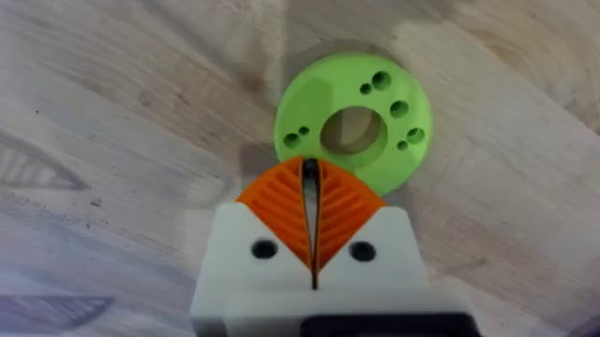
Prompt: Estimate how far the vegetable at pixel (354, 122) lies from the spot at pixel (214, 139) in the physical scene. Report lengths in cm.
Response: 9 centimeters

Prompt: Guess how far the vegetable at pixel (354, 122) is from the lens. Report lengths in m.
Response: 0.21 meters

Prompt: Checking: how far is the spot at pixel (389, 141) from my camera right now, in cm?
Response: 20 centimeters

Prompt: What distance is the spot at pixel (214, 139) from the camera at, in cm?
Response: 21 centimeters

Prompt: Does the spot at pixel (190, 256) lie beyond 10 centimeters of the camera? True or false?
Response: true

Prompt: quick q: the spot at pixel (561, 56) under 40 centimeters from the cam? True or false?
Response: true

